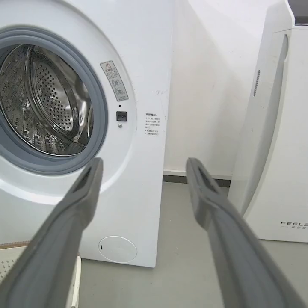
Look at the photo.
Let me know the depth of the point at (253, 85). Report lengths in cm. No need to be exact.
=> ~70 cm
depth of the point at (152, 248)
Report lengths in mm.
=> ~589 mm
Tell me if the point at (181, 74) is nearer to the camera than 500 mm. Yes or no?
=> no
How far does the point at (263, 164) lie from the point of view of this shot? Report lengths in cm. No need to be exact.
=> ~67 cm
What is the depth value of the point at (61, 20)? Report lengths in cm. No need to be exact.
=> ~38 cm
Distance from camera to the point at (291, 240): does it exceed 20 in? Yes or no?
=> yes
